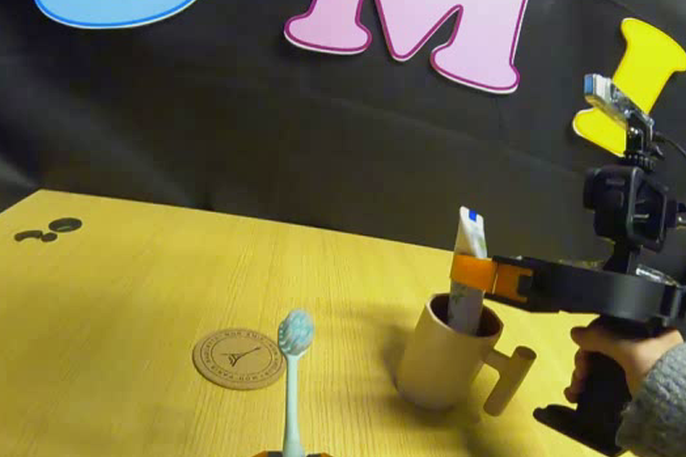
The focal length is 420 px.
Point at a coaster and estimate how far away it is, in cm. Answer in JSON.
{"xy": [238, 359], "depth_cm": 40.7}
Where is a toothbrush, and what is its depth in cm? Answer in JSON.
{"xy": [296, 329], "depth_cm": 16.7}
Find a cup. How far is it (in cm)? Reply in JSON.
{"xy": [441, 359], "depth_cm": 34.7}
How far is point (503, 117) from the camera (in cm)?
56.2
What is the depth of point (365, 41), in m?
0.496
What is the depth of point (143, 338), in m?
0.404
